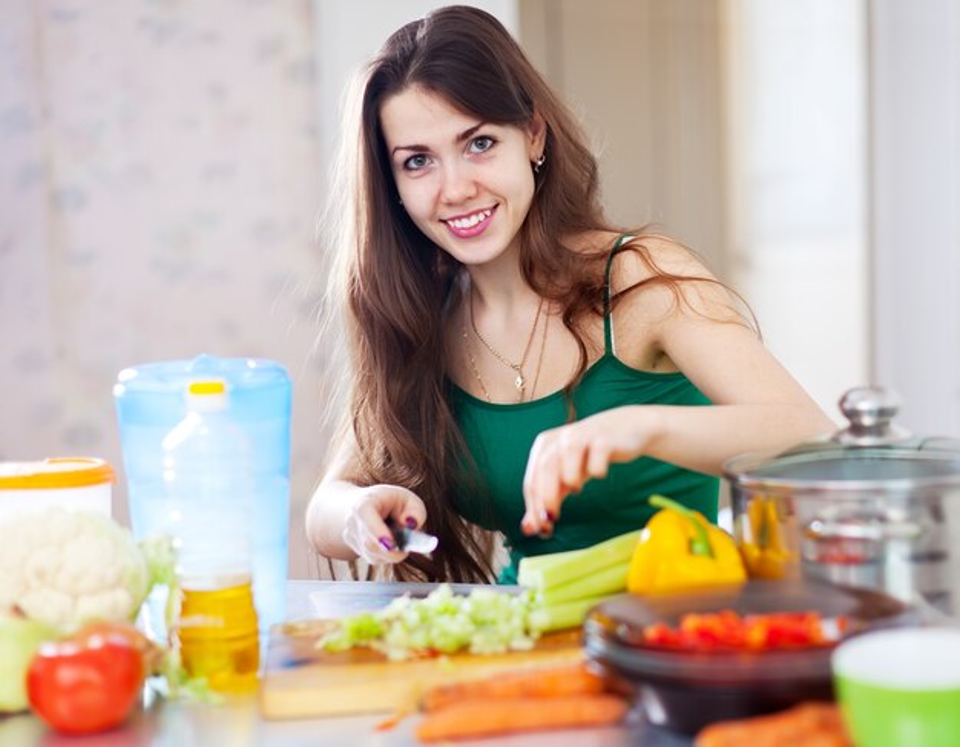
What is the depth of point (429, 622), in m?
1.252
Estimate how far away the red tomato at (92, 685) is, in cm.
110.4
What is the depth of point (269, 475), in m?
1.463
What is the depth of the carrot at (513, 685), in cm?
108.7
